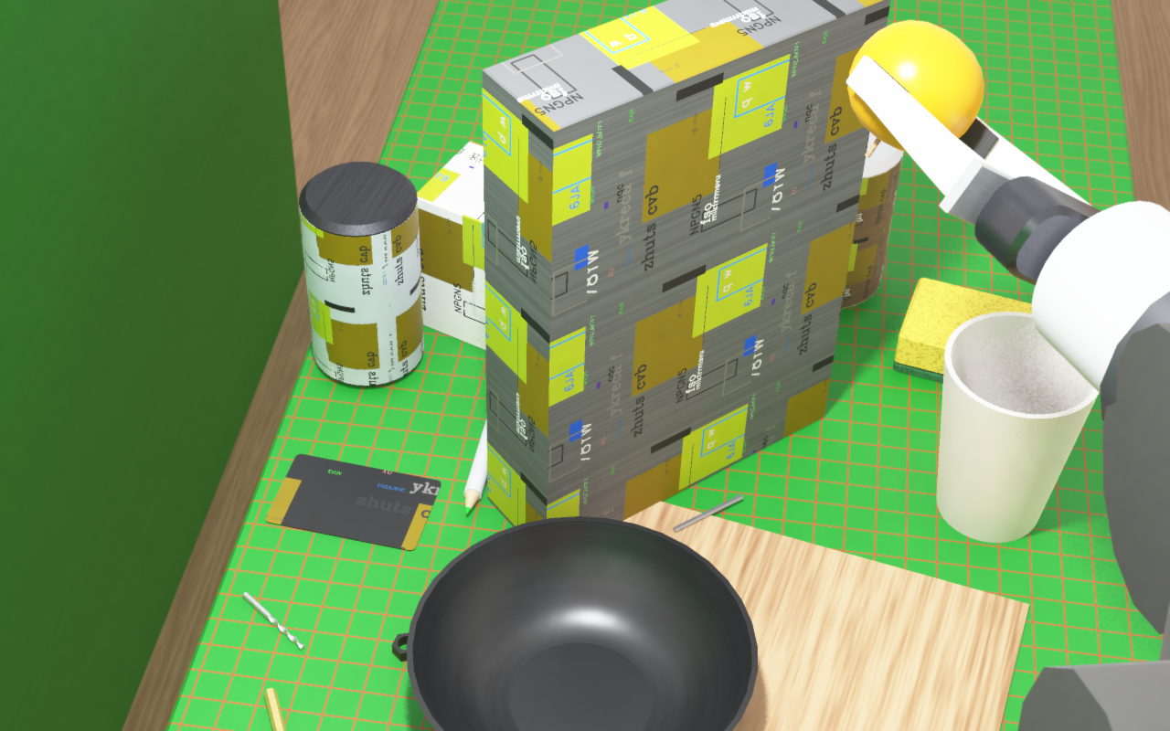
If you measured straight from the cup near <997, 444> to the can near <363, 272> with a ruler, what would you get? [cm] Answer in JSON.
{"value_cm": 35.7}
Estimate how far from the lens the cup near <997, 444> is. [cm] Answer in JSON.
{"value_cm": 96.4}
Please report the distance between the lens and the can near <363, 272>. [cm] Answer in JSON.
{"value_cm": 103.8}
How far is the point at <1094, 448> to the card near <354, 502>? [cm] Answer in JSON.
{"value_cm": 42.7}
Where along the depth axis is the card near <354, 502>, counting from the camera? [cm] Answer in JSON.
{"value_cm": 103.4}
Which has the lower depth value, the point at <550, 639> or the point at <1096, 232>? Answer in JSON.
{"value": "point at <1096, 232>"}
In three-dimensional space, how far apart are the point at <550, 639> and the point at <1096, 232>? [cm] Answer in JSON.
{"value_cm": 38.5}
